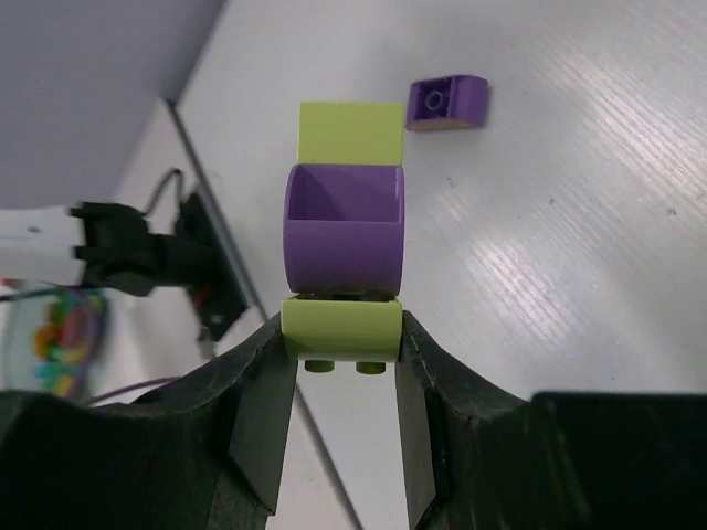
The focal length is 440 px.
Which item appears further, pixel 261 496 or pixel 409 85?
pixel 409 85

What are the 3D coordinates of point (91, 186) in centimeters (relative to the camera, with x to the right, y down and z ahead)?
(-45.5, -12.9, 72.0)

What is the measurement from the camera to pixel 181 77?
65.3 cm

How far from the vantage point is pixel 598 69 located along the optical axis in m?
0.253

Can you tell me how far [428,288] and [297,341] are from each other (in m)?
0.211

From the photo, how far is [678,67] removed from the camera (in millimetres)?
227

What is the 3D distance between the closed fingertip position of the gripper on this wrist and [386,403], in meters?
0.218

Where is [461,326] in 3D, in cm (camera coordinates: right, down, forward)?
(6.9, 4.4, 30.5)

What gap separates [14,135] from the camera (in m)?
0.603

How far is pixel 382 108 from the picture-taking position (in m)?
0.131

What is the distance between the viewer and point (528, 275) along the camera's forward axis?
0.275 m

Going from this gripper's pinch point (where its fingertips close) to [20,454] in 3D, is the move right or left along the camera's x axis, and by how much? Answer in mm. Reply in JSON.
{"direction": "left", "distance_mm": 21}

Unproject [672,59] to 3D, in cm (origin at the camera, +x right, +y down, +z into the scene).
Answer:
(16.5, -10.9, 22.9)

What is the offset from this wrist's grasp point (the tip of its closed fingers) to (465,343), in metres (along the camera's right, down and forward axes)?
(0.077, 0.038, 0.153)

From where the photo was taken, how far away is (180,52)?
62.6 centimetres

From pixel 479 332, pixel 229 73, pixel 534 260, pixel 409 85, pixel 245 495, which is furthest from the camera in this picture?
pixel 229 73

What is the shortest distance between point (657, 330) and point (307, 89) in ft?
1.190

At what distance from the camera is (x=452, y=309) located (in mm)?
310

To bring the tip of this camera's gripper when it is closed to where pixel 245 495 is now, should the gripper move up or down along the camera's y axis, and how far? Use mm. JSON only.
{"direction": "down", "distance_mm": 26}

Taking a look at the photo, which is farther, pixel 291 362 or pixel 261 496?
pixel 291 362

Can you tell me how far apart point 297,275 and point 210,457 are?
0.217 feet

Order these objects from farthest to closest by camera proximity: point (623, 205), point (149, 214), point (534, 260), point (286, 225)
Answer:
point (149, 214) > point (534, 260) > point (623, 205) > point (286, 225)

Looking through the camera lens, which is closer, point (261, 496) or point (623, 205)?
point (261, 496)

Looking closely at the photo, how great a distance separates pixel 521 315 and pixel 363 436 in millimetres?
171

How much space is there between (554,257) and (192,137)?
516 mm

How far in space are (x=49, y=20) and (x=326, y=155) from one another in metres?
0.605

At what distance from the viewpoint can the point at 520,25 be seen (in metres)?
0.286
